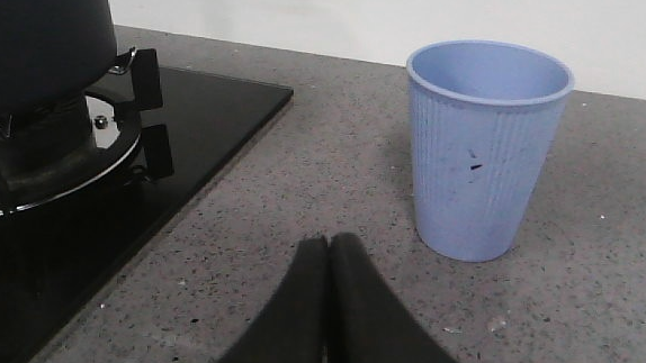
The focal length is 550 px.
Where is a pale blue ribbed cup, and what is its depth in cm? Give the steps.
Location: (467, 211)
Edges: (488, 41), (500, 254)
Size in pixels = √((500 − 488)² + (254 − 41)²) = 213 px
Physical size ≈ 12.1 cm
Distance from the camera = focal length × physical size / size in pixels = 550 × 12.1 / 213 = 31.2 cm
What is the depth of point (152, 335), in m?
0.265
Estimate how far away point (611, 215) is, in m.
0.352
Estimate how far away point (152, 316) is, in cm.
27.6
